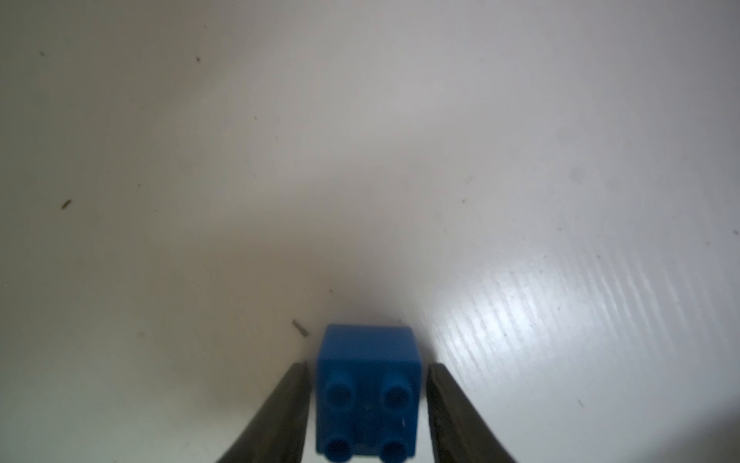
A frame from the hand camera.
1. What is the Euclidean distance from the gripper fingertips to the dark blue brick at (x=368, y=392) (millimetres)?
20 millimeters
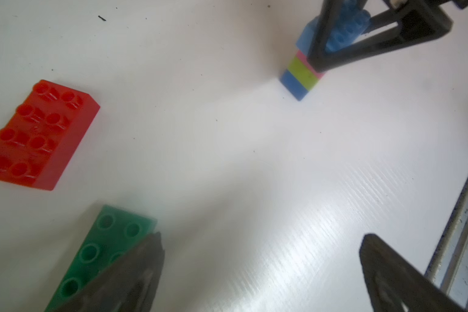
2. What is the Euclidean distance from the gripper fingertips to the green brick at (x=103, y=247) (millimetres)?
97 millimeters
